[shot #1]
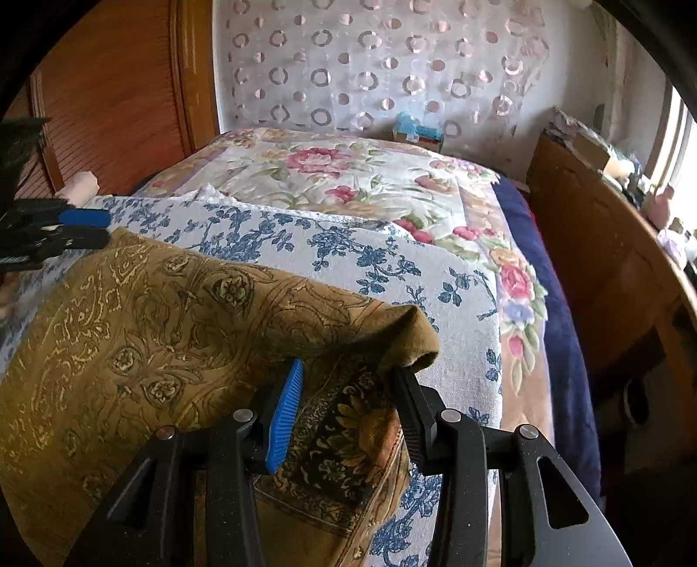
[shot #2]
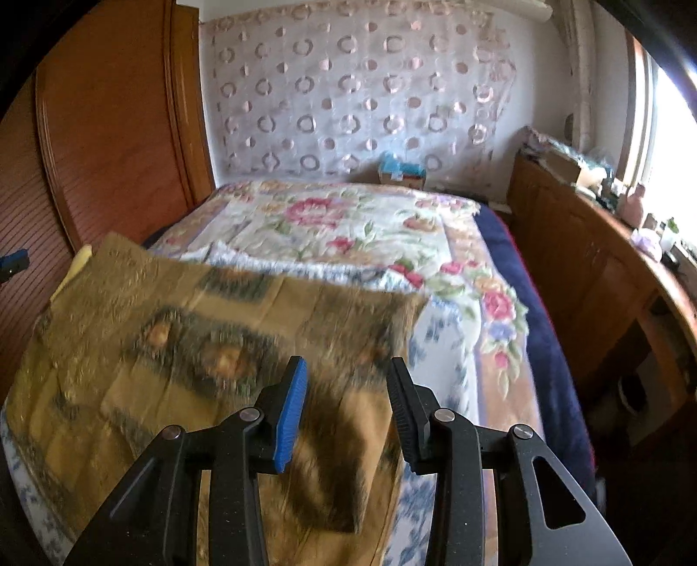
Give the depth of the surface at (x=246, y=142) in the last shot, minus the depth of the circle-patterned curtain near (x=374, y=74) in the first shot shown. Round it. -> 51 centimeters
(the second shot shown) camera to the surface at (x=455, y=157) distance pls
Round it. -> 175 centimeters
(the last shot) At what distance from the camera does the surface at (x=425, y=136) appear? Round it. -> 169 centimeters
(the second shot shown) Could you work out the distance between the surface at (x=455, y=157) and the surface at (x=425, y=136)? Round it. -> 27 centimeters
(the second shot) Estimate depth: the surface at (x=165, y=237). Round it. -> 96 centimeters
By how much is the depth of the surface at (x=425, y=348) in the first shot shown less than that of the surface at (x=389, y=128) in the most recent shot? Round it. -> 159 centimeters
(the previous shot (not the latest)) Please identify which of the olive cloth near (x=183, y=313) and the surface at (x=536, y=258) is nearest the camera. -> The olive cloth near (x=183, y=313)
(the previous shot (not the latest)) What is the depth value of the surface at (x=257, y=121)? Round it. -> 172 centimeters
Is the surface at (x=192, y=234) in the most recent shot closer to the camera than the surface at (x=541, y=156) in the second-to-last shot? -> Yes
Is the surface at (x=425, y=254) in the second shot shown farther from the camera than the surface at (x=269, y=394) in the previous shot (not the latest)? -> Yes
